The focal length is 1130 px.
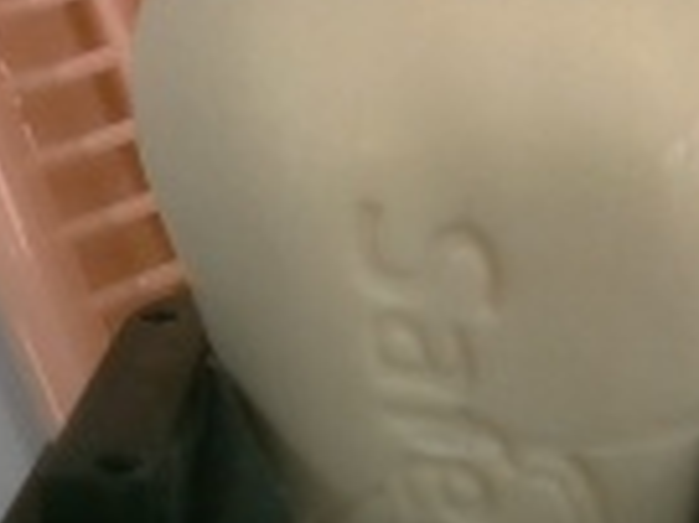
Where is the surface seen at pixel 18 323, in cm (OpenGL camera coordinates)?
(-4.2, -0.8, -14.3)

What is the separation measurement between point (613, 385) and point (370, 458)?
1.8cm

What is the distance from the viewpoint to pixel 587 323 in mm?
74

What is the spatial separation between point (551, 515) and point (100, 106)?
94 millimetres

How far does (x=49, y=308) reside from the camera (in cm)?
14.3

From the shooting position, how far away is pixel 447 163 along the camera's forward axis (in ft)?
0.231

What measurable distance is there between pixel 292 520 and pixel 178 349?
16mm

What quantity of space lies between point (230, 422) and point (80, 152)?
73mm

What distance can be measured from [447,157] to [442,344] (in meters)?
0.013

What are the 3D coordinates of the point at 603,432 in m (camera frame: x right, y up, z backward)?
(0.018, -0.012, -0.077)

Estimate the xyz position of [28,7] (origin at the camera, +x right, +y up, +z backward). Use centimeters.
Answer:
(-4.1, 3.3, -14.6)

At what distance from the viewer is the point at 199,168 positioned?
76 millimetres

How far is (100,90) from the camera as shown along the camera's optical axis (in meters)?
0.151

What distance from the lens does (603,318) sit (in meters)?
0.074

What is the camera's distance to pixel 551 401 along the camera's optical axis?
0.250 feet

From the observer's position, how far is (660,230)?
7.1 cm

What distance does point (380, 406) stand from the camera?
0.078m
